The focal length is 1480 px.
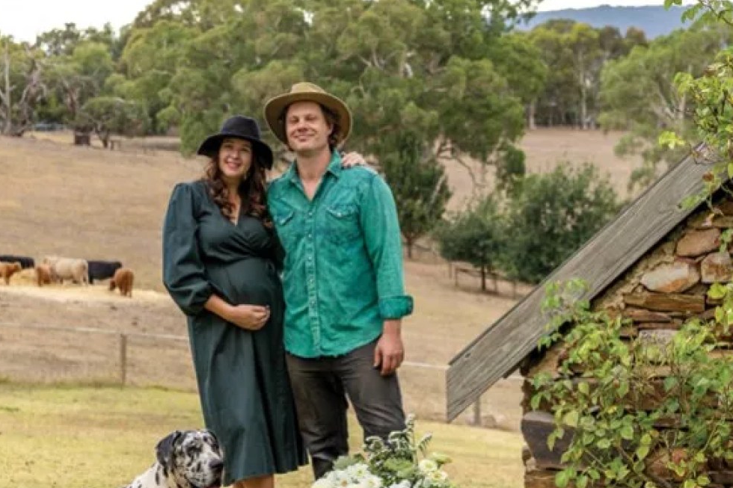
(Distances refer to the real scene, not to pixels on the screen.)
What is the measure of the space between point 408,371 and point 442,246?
81.6ft

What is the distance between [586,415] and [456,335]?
36930 millimetres

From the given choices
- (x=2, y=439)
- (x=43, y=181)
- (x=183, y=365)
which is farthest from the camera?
(x=43, y=181)

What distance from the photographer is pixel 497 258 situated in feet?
185

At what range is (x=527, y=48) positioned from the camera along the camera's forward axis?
65.3 metres

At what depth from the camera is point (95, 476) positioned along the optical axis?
41.8ft

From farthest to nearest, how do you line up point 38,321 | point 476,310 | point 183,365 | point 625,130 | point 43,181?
point 625,130 → point 43,181 → point 476,310 → point 38,321 → point 183,365

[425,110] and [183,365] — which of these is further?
[425,110]

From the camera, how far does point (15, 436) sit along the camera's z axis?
1608cm

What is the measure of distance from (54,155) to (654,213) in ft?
227

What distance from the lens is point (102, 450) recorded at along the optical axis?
15380 millimetres

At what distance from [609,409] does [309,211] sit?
197 cm

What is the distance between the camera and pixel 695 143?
278 inches

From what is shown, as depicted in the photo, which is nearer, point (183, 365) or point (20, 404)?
point (20, 404)

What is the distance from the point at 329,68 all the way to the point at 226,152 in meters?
50.2

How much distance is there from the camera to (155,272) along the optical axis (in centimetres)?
5030

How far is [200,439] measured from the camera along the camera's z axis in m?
7.28

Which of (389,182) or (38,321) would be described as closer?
(38,321)

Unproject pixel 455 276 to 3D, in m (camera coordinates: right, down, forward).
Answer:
(3.54, 1.31, 58.88)

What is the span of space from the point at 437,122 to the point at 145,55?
13612mm

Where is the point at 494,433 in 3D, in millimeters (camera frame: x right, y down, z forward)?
(2089, 3094, 24142)

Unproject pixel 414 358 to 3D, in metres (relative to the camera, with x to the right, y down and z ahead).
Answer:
(1.26, 2.98, 38.65)

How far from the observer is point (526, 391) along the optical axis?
7644mm
